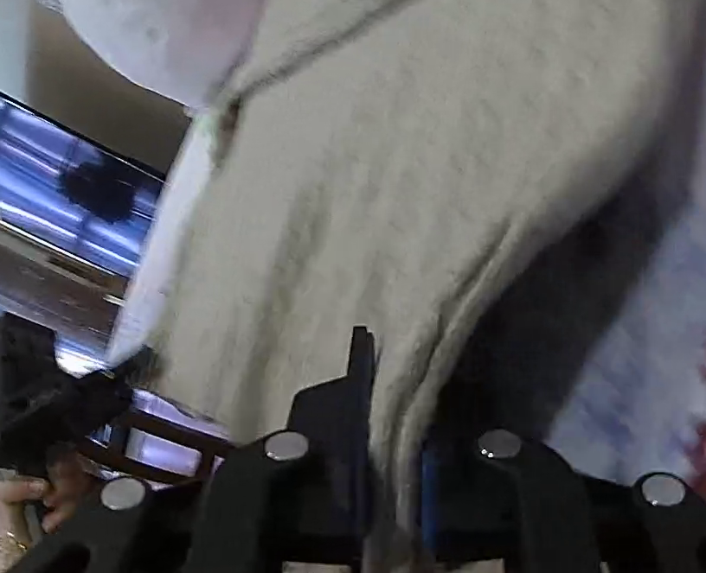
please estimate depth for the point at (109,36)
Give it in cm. 64.7 cm
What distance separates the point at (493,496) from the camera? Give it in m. 0.076 m
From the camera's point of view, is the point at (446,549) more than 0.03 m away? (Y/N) Y
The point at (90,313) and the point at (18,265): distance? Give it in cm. 56.5 cm
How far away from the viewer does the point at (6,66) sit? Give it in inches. 40.5 in
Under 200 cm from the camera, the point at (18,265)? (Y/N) N
